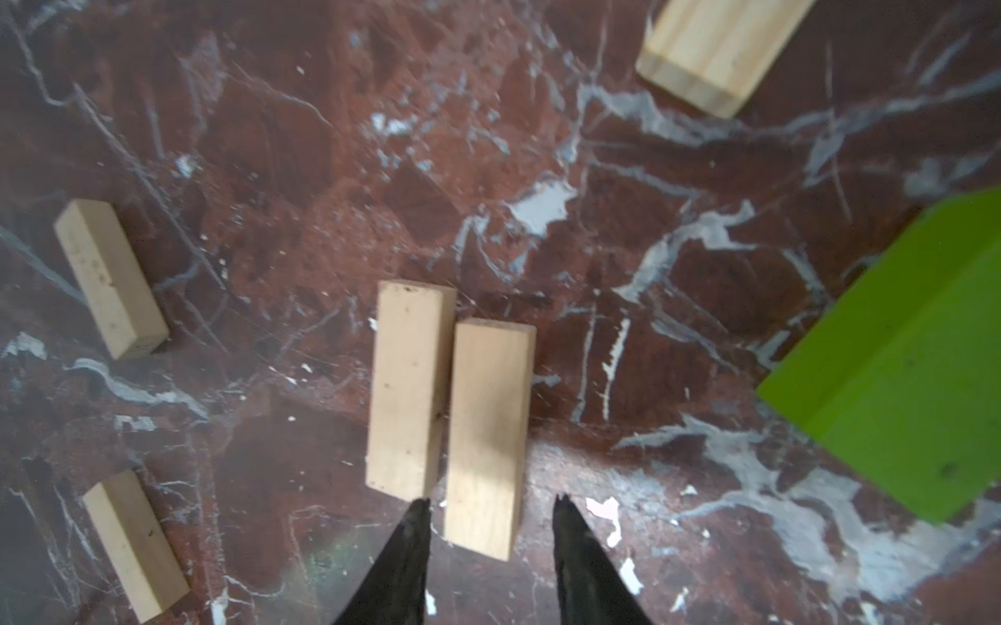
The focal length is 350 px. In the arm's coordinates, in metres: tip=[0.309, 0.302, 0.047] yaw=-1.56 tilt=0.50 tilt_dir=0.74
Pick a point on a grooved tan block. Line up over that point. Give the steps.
Grooved tan block: at (495, 346)
Going straight down, the gripper lands at: (508, 470)
Error right in the image: about -0.005 m
Error up in the image: about 0.039 m
Image right, in the arm's axes = (cos(yaw), sin(yaw)) = (cos(-1.56), sin(-1.56)) = (0.011, -1.000)
Image up, in the arm's axes = (-sin(yaw), cos(yaw)) = (1.000, 0.011)
Move = error right * image right + error up * image up = -0.005 * (0.011, -1.000) + 0.039 * (1.000, 0.011) = (0.039, 0.005) m
Target = tip + move = (0.309, 0.302) + (0.039, 0.005) = (0.348, 0.307) m
Length of the move = sqrt(0.039^2 + 0.005^2) = 0.039 m
Already lined up (within 0.02 m)? 0.039 >= 0.02, so no
